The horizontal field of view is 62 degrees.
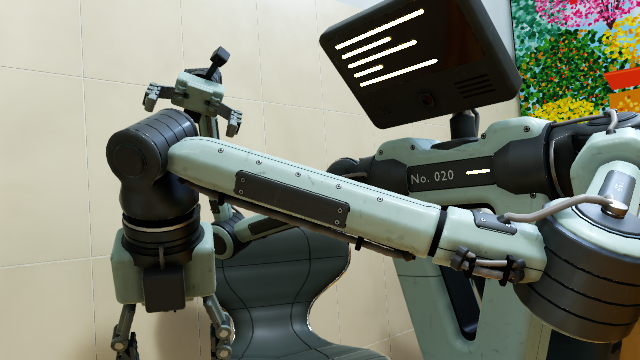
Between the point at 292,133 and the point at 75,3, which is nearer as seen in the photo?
the point at 75,3

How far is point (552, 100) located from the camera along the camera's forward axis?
3106 millimetres

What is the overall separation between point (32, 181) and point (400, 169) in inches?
33.90

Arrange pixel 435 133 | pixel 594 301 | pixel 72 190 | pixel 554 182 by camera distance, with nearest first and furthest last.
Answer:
pixel 594 301
pixel 554 182
pixel 72 190
pixel 435 133

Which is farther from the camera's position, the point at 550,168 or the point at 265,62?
the point at 265,62

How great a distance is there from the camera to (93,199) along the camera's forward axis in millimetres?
1312

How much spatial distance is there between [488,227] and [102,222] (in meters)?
1.16

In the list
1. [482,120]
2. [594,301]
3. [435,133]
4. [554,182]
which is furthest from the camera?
[482,120]

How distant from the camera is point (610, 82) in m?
2.90

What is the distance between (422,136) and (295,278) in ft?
4.15

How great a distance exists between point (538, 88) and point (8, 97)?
2809mm

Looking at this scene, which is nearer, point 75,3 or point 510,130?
point 510,130

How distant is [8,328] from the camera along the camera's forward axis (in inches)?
45.35

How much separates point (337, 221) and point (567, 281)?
0.16 metres

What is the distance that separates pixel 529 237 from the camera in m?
0.37

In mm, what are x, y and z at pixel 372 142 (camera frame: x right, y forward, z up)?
(210, 2155, 150)

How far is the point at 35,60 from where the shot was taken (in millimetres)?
1245

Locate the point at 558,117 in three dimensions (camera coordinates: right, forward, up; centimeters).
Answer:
(136.8, 308.5, 35.9)

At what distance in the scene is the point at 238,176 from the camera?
39.8cm

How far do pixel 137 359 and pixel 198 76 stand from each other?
22.77 inches

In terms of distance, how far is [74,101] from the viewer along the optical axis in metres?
1.30

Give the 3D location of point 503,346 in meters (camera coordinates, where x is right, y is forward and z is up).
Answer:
(0.251, 0.734, -0.227)

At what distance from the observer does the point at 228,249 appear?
113.0 cm
